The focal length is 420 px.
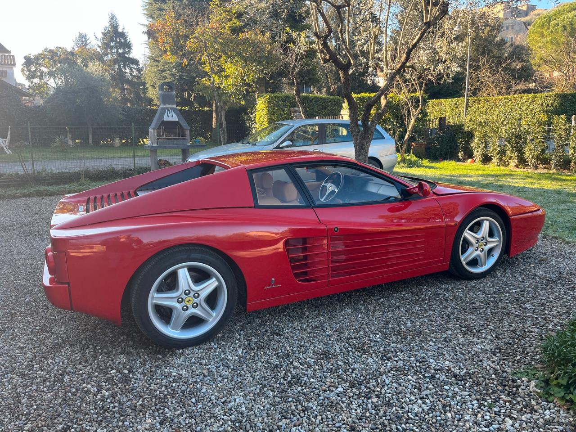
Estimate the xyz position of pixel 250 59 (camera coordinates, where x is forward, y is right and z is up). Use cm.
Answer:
(1516, -135, 571)

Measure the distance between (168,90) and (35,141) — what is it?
3.96 meters

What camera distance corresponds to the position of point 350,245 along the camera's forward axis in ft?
10.9

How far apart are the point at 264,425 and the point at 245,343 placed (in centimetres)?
85

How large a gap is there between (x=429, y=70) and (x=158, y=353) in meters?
16.3

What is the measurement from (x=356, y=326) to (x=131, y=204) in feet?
6.15

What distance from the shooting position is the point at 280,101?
1595 cm

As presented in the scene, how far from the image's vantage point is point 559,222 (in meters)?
6.25

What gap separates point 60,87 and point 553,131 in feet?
76.5

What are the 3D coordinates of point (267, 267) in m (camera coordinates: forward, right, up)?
(3.01, -0.15, -0.37)

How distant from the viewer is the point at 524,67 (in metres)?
27.7

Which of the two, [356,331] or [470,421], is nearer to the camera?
[470,421]

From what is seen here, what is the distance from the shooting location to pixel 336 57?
24.1 feet

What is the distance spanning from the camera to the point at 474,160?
13.9 metres

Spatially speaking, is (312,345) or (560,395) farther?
(312,345)

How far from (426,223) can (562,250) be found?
243cm

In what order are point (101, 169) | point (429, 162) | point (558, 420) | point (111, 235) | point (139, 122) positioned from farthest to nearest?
point (139, 122)
point (429, 162)
point (101, 169)
point (111, 235)
point (558, 420)

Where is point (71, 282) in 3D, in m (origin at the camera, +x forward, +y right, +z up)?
(2.65, -1.37, -0.42)

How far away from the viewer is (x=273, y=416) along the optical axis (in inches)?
88.5

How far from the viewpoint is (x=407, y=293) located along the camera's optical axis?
375 centimetres

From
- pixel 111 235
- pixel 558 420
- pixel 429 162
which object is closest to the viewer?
pixel 558 420

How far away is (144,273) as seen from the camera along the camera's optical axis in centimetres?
268

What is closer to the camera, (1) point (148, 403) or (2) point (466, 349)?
(1) point (148, 403)
